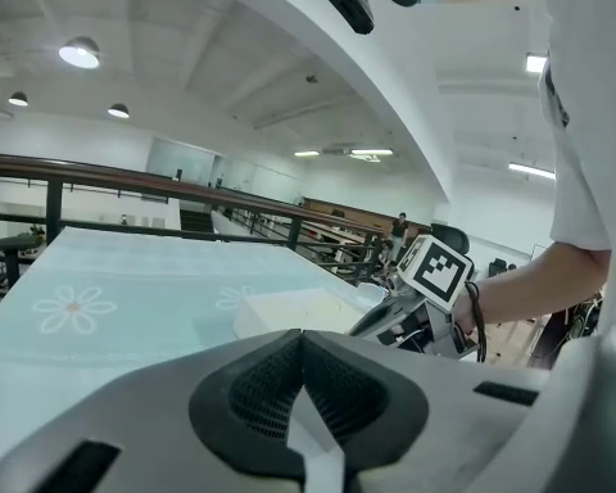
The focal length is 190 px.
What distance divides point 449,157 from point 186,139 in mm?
6737

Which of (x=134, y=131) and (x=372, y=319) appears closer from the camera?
(x=372, y=319)

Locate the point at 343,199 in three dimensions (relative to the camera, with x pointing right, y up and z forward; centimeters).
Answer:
(106.9, 140.9, 569.1)

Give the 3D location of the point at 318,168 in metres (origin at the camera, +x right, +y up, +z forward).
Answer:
(0.364, 2.525, 6.003)

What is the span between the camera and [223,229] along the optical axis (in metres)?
5.117

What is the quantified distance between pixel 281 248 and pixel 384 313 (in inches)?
34.24

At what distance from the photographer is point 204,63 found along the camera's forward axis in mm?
2822

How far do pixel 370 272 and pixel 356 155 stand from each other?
149.04 inches

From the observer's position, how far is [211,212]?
236.41 inches

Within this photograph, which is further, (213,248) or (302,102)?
(302,102)

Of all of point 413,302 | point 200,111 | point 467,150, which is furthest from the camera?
point 200,111

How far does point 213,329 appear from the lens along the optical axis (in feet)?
1.091

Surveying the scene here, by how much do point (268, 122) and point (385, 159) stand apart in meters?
3.610

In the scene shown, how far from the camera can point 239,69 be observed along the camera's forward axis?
119.82 inches

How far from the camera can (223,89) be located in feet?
12.543

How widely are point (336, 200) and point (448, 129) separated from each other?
3532 millimetres

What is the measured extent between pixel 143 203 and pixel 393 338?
6.514 meters

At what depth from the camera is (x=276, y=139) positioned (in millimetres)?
5979

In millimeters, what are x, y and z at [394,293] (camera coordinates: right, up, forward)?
(123, -68, 262)

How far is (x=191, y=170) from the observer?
5.272 m

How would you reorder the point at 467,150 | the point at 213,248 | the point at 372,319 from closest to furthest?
the point at 372,319 < the point at 213,248 < the point at 467,150

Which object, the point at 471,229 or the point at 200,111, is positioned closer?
the point at 471,229

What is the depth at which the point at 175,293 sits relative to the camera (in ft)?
1.274
